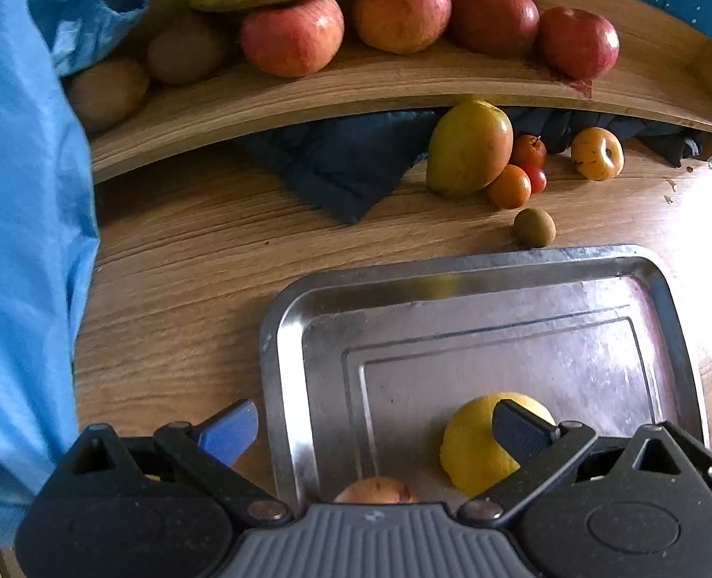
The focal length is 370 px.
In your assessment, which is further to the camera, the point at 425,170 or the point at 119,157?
the point at 425,170

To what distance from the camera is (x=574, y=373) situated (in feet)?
0.654

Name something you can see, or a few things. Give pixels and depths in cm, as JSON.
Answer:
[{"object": "mango", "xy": [468, 148], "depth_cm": 20.0}, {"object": "yellow apple", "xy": [597, 153], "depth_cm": 22.8}, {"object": "steel tray", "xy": [282, 346], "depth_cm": 19.6}, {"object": "small brown fruit", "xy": [534, 227], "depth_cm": 22.0}, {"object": "striped tan fruit", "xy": [374, 491], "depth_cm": 15.1}, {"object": "yellow citrus", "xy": [471, 446], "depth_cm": 14.6}]

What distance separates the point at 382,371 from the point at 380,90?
0.555ft

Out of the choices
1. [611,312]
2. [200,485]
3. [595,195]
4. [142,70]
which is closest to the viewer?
[200,485]

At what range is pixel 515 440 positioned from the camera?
112 mm

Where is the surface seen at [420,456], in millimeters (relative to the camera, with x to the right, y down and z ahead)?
(35, 92, 185)

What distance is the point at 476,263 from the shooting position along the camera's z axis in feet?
0.696

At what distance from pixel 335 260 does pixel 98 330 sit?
177 millimetres

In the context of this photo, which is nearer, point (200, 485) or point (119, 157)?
point (200, 485)

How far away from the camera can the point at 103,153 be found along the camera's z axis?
0.190 m

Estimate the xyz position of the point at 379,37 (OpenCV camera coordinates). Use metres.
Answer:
(0.013, -0.163, 0.197)

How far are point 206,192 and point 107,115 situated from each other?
9.9 centimetres

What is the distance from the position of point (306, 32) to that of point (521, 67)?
159 mm

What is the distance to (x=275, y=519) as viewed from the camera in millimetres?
55

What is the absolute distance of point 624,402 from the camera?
0.190 m

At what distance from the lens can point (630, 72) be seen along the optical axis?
232mm

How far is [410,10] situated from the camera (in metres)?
0.174
